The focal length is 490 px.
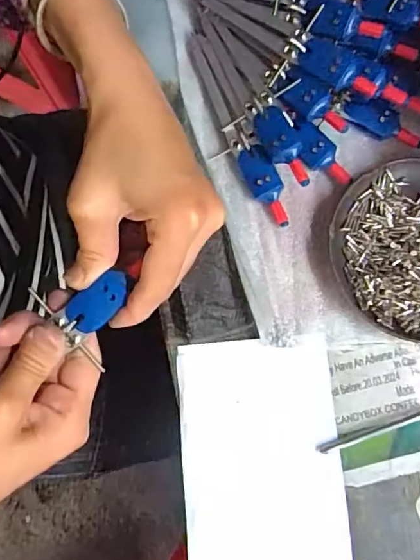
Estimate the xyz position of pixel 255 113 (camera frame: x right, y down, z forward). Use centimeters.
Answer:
(3.1, -11.3, 32.2)

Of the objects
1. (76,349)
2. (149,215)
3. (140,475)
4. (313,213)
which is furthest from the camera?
(140,475)

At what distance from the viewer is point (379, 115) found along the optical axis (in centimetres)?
32.2

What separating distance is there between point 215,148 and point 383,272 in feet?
0.47

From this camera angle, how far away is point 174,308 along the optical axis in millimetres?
322

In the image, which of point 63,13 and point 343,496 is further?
point 343,496

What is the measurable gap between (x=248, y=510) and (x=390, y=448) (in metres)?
0.09

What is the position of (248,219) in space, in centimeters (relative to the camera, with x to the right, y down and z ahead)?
(2.7, -4.2, 33.1)

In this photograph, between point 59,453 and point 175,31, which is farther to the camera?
point 175,31

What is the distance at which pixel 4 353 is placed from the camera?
0.893ft

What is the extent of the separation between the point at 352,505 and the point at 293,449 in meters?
0.05

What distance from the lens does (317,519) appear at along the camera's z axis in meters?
0.29

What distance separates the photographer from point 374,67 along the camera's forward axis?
30.2cm

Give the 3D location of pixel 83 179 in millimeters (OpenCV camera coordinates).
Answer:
(-61, -49, 241)

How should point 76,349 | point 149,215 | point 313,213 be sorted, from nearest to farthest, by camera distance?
point 149,215
point 76,349
point 313,213

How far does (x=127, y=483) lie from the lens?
90.7 cm

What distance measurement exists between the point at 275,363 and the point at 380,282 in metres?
0.08

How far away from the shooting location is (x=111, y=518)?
0.89m

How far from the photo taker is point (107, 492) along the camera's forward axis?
0.91 m

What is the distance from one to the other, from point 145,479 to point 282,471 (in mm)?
668

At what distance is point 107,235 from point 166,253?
3.6 centimetres

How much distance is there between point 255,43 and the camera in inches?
12.85

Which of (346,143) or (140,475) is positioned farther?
(140,475)
